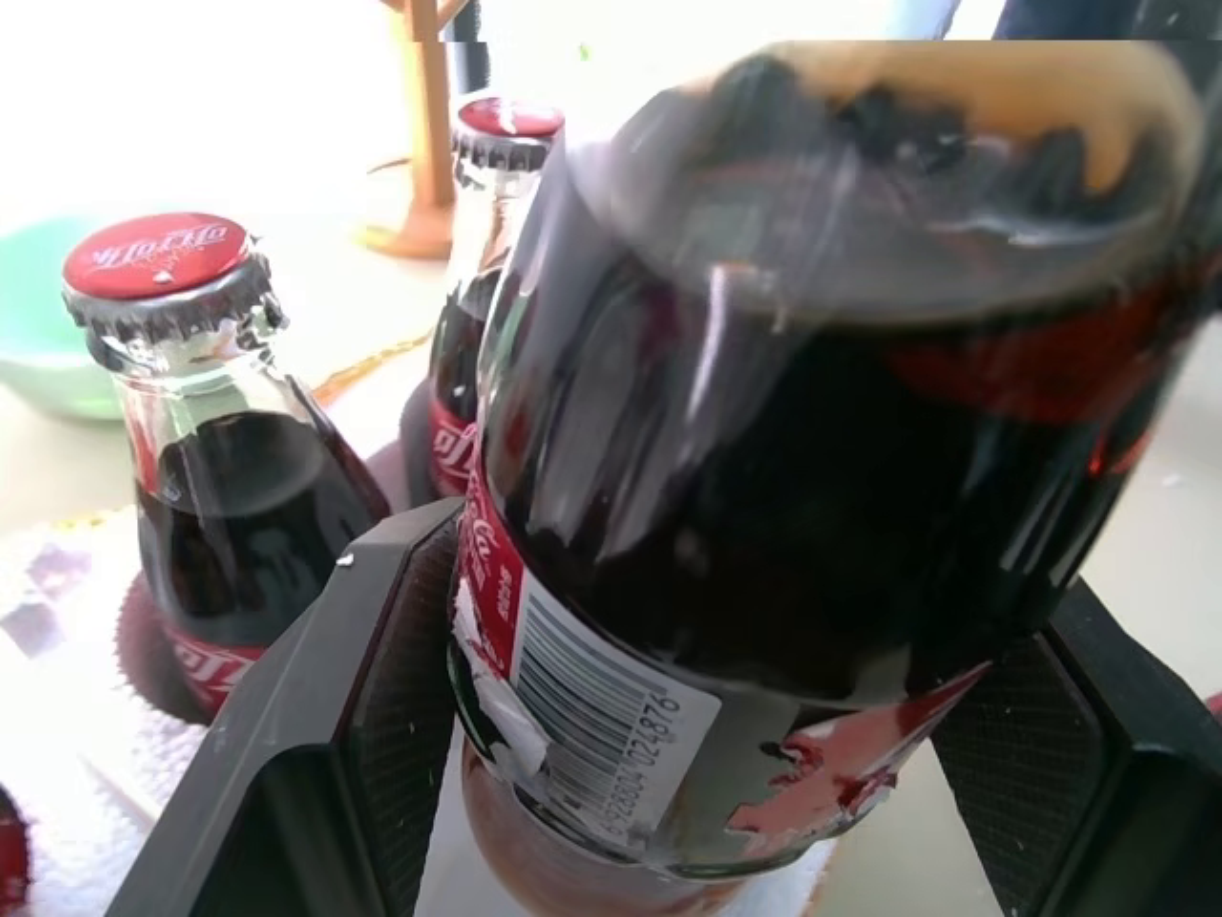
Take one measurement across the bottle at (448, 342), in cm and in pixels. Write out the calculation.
Actual size ~ 11.4 cm
Edge pixels: (409, 490), (513, 100)
Size in pixels = sqrt((513 - 409)**2 + (490 - 100)**2) = 404 px
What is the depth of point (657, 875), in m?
0.081
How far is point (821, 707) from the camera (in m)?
0.057
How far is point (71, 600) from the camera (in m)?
0.170
